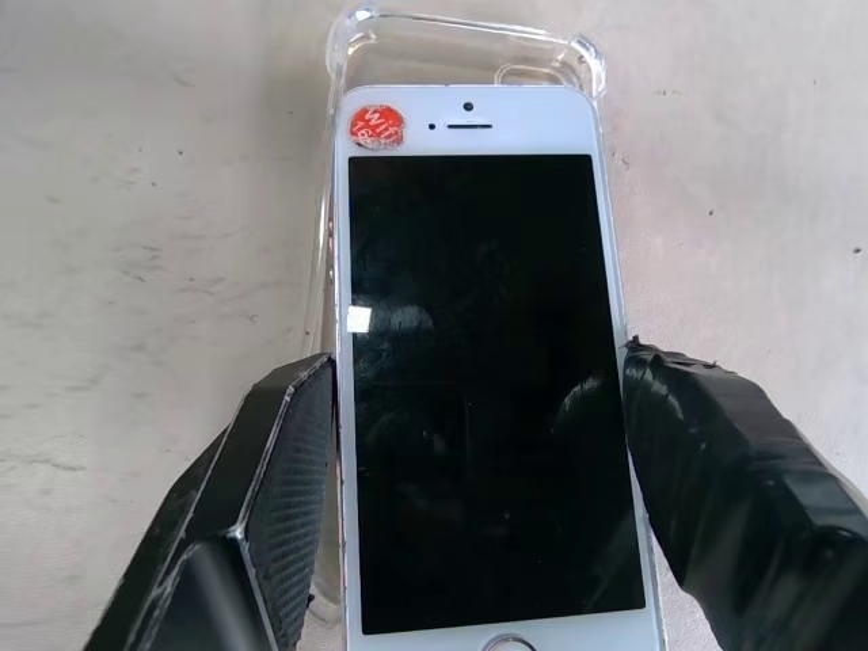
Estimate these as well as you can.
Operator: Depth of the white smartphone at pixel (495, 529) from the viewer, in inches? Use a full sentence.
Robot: The white smartphone at pixel (495, 529) is at a depth of 3.7 in.
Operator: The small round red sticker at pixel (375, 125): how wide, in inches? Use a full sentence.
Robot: To fit around the small round red sticker at pixel (375, 125), the fingers should spread 0.4 in.
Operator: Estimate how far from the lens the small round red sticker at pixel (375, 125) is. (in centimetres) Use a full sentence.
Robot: The camera sees the small round red sticker at pixel (375, 125) at a depth of 11.3 cm.
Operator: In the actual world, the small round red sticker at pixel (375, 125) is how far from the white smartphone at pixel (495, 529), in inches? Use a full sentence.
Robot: Measured point to point, the small round red sticker at pixel (375, 125) and the white smartphone at pixel (495, 529) are 3.3 in apart.
